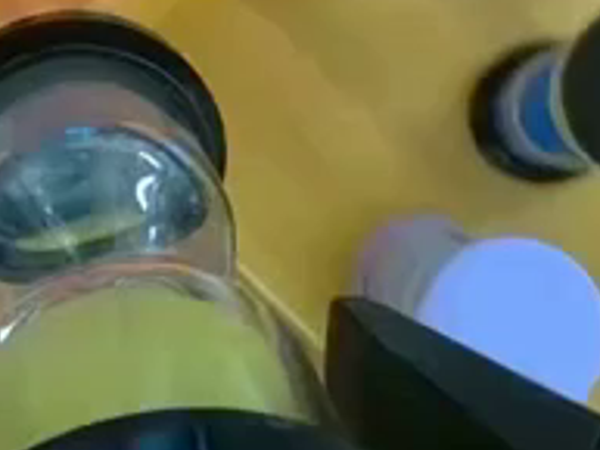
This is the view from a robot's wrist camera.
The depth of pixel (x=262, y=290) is 34.5 cm.
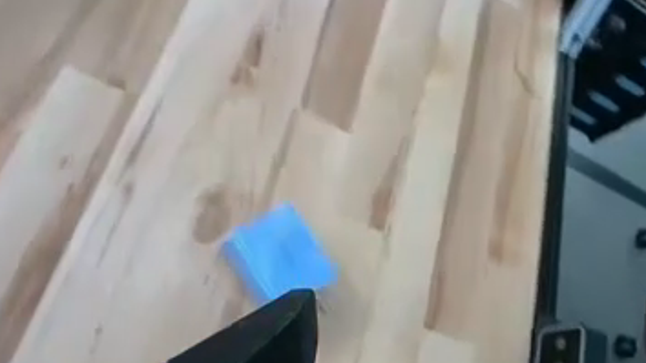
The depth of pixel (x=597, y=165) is 175.3 cm.
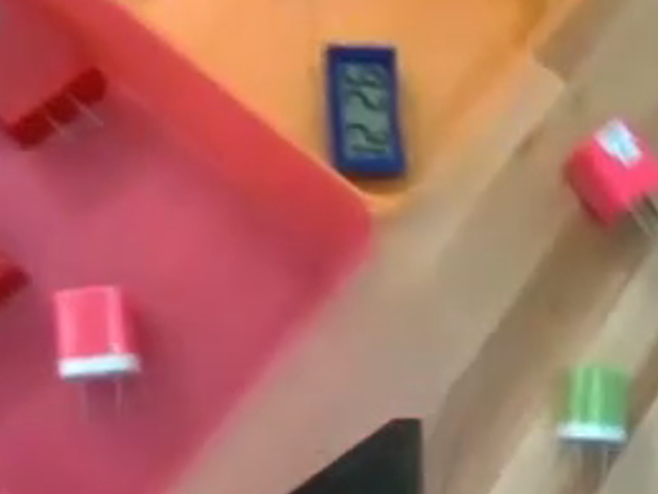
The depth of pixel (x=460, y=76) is 42.1 cm.
